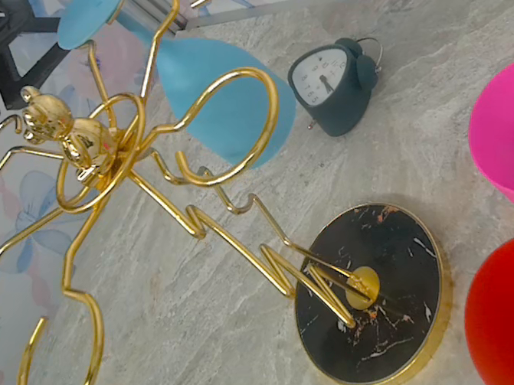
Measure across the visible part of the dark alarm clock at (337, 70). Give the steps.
Actual span ≈ 8.3 cm
Edges: (319, 47), (366, 106)
Apparent span = √((366 − 319)² + (106 − 47)²) = 75 px
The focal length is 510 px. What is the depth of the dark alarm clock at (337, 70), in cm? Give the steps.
Depth = focal length × actual span / apparent span = 510 × 8.3 / 75 = 56.4 cm
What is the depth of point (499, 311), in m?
0.269
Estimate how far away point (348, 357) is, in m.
0.444
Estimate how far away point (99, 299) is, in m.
0.708
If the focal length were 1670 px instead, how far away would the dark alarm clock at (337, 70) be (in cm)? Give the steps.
Depth = focal length × actual span / apparent span = 1670 × 8.3 / 75 = 184.8 cm
